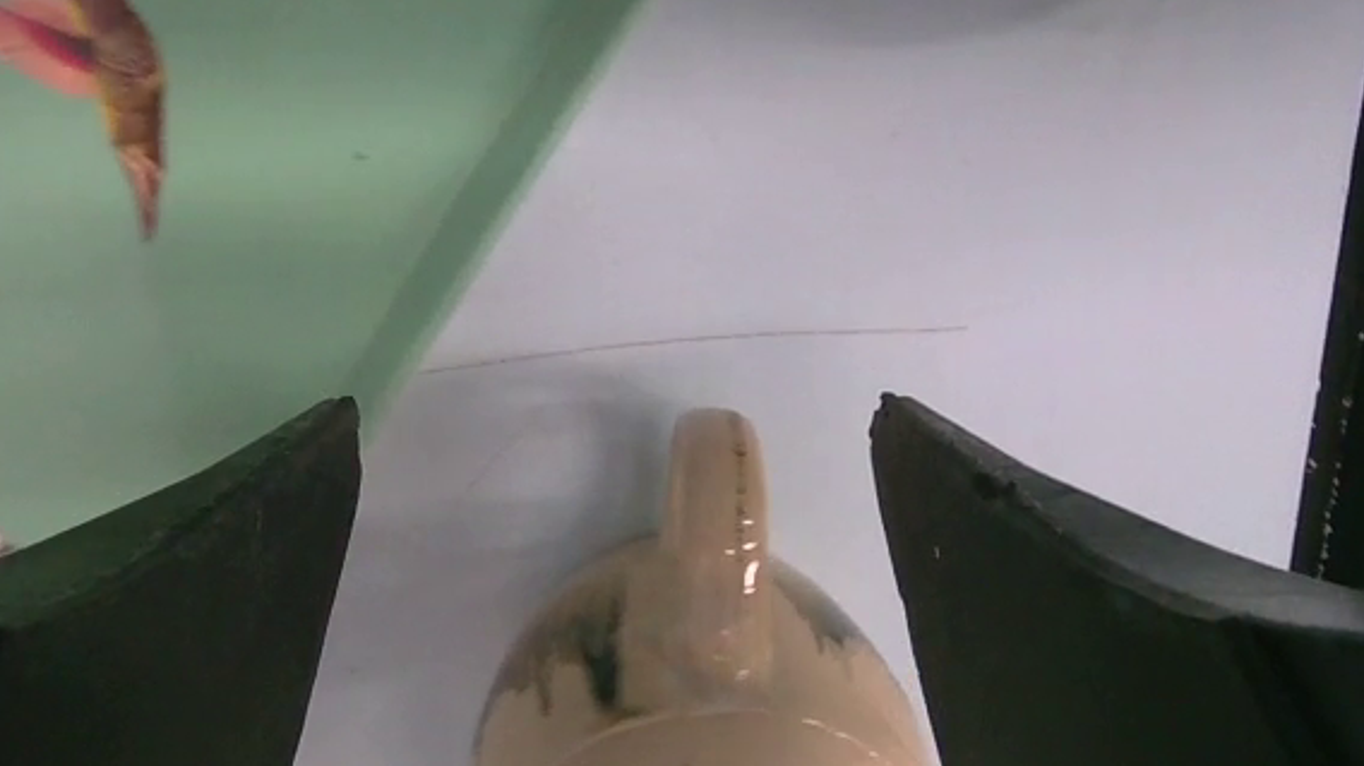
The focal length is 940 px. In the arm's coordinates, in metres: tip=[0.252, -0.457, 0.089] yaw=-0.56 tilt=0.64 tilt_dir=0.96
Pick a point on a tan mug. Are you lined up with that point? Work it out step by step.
Tan mug: at (692, 719)
Where the gripper would land if it went straight down: (608, 305)
Error right in the image ≈ 0.014 m
Error up in the image ≈ -0.061 m
Image right, in the arm's axes = (cos(yaw), sin(yaw)) = (cos(-0.56), sin(-0.56)) = (0.847, -0.531)
Image up, in the arm's axes = (-sin(yaw), cos(yaw)) = (0.531, 0.847)
Move = error right × image right + error up × image up = 0.014 × (0.847, -0.531) + (-0.061) × (0.531, 0.847) = (-0.021, -0.059) m
Goal = tip + move = (0.252, -0.457) + (-0.021, -0.059) = (0.231, -0.516) m
Length of the move = √((-0.021)² + (-0.059)²) = 0.063 m
Lined up (within 0.02 m)? 0.063 ≥ 0.02, so no
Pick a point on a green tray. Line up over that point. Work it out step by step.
Green tray: at (383, 37)
Where the gripper would land if it went straight down: (608, 305)
Error right in the image ≈ -0.047 m
Error up in the image ≈ 0.062 m
Image right, in the arm's axes = (cos(yaw), sin(yaw)) = (cos(-0.56), sin(-0.56)) = (0.847, -0.531)
Image up, in the arm's axes = (-sin(yaw), cos(yaw)) = (0.531, 0.847)
Move = error right × image right + error up × image up = -0.047 × (0.847, -0.531) + 0.062 × (0.531, 0.847) = (-0.007, 0.077) m
Goal = tip + move = (0.252, -0.457) + (-0.007, 0.077) = (0.245, -0.380) m
Length of the move = √((-0.007)² + 0.077²) = 0.077 m
Lined up before the move (within 0.02 m)? 0.077 ≥ 0.02, so no
